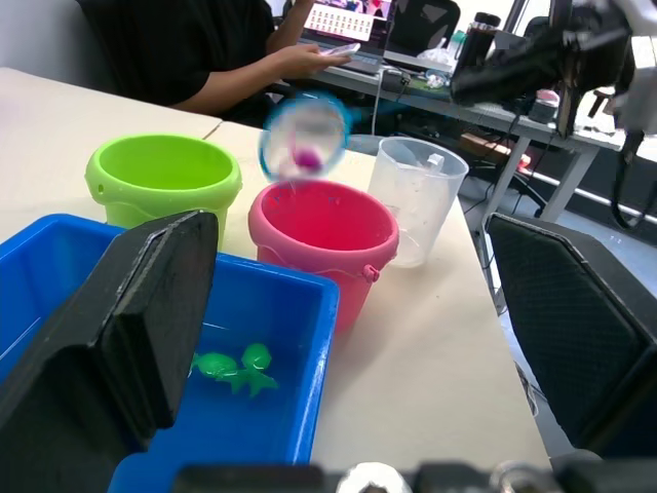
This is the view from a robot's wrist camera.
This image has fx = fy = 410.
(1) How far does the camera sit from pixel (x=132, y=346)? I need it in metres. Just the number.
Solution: 0.060
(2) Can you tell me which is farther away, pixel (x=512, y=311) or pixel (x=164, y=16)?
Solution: pixel (x=164, y=16)
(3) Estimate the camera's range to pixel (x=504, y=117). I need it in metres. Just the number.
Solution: 0.991
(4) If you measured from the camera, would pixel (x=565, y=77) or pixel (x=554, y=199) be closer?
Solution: pixel (x=565, y=77)
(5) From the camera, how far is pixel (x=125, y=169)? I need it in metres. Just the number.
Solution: 0.332
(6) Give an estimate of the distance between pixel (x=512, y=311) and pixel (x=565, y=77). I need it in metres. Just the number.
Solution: 0.258
